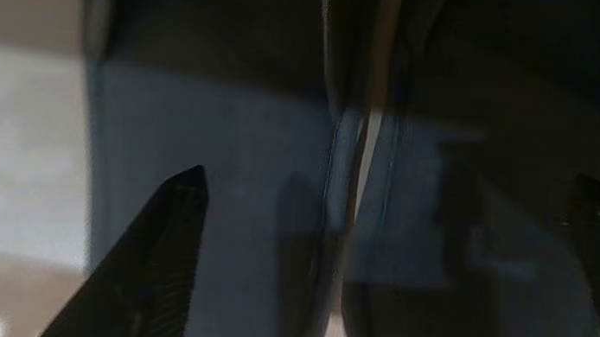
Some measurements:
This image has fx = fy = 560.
Along the viewing direction, how far away is the slippers at (x=415, y=252)? Round it. Roughly 17 cm.
What distance is point (x=286, y=74) from the camera at? Round it. Roughly 18 cm.
Can you tell how far point (x=232, y=142) is from the camera? Round it. Roughly 18 cm.
Depth to point (x=197, y=27), please. Round it. Roughly 18 cm.
Can you tell how far point (x=566, y=118) is from the camera? Round it. Roughly 17 cm.
Is it more than 14 cm from the camera to point (x=281, y=30)? Yes or no? Yes.
Depth estimate for point (x=149, y=79), please. Round it. Roughly 18 cm.
